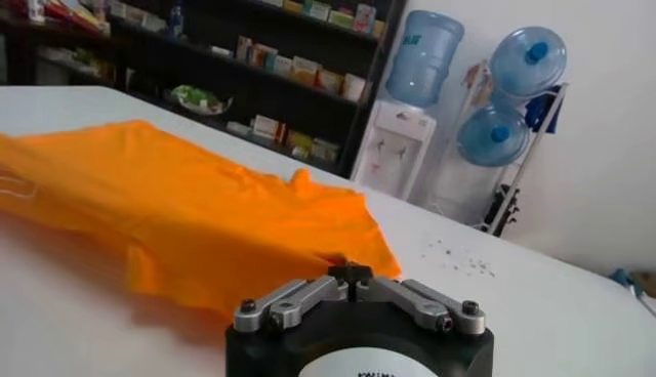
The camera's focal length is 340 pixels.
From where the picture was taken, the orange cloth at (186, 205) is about 43.5cm away.
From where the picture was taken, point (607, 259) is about 187.6cm away.
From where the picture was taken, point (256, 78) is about 203.3cm away.
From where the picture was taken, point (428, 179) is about 196.2cm away.
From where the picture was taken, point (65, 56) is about 222.5cm away.
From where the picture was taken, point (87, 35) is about 158.3cm away.
